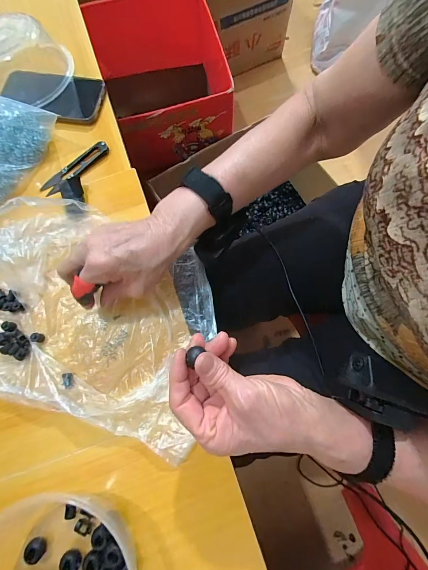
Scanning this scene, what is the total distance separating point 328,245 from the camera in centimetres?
40.1

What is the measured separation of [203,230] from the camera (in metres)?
0.285

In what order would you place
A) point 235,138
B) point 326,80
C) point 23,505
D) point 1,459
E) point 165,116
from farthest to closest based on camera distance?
point 235,138 > point 165,116 > point 1,459 > point 326,80 > point 23,505

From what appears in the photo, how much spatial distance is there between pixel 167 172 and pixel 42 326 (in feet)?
1.516

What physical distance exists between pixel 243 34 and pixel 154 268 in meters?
1.043

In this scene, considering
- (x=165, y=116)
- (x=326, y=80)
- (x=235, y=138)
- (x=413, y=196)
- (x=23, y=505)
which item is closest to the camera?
(x=413, y=196)

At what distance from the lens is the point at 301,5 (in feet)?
3.655

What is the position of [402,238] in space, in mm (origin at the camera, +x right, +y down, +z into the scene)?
(130, -32, 201)

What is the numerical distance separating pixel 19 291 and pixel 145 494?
0.841 ft

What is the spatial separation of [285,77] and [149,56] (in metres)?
0.557

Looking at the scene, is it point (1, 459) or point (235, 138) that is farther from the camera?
point (235, 138)

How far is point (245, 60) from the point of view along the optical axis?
3.288 feet

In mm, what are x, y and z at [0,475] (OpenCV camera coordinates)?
(-211, 186, 292)

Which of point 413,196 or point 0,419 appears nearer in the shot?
point 413,196

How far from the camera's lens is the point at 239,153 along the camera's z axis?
28.7 centimetres

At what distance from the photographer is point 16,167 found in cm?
36.2

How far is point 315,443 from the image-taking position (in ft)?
0.707

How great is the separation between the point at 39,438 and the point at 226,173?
32.5cm

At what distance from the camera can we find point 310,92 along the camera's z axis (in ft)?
0.927

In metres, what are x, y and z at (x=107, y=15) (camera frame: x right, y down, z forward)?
(-0.260, -0.654, 0.664)

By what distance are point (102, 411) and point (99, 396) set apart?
16 mm

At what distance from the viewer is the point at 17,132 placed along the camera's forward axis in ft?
1.152

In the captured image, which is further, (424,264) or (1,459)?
(1,459)
